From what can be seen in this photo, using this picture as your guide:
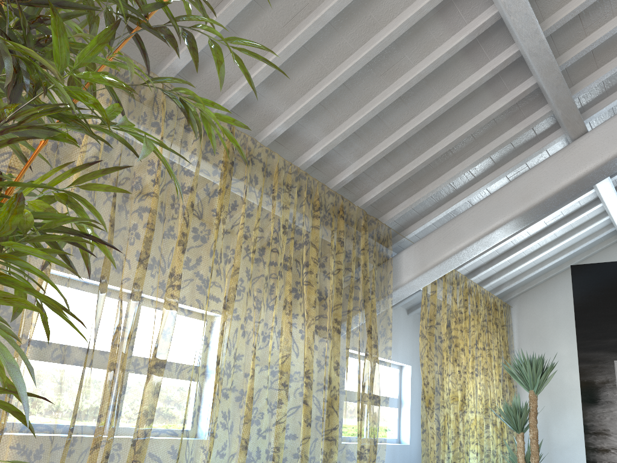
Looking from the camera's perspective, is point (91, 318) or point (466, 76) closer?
point (466, 76)

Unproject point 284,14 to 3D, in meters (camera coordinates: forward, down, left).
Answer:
(2.98, -1.21, 0.14)

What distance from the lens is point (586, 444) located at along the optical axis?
4.99m

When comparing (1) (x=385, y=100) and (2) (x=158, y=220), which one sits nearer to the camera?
(1) (x=385, y=100)

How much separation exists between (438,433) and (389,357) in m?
2.52

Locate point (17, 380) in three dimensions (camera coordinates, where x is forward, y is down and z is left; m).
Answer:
(0.68, 0.19, 0.37)

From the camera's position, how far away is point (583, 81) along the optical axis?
4.17 metres

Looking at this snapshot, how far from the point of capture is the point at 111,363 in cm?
1103

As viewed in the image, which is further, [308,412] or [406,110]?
[308,412]

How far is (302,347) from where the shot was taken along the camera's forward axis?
8252mm

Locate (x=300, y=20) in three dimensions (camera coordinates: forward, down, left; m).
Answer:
(3.04, -1.20, 0.04)

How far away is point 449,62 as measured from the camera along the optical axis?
3.62m

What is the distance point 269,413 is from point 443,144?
16.8ft

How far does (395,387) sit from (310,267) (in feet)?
17.7

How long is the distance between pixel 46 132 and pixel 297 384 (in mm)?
7585

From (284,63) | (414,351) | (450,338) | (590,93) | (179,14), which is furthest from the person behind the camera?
(450,338)

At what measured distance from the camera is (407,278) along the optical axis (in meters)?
4.84

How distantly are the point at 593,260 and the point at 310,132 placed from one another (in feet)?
16.5

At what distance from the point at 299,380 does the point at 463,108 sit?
212 inches

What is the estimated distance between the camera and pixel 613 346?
510 cm

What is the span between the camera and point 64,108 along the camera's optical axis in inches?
38.0

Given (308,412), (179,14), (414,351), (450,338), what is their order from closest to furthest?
1. (179,14)
2. (414,351)
3. (308,412)
4. (450,338)

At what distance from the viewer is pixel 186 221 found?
12062mm
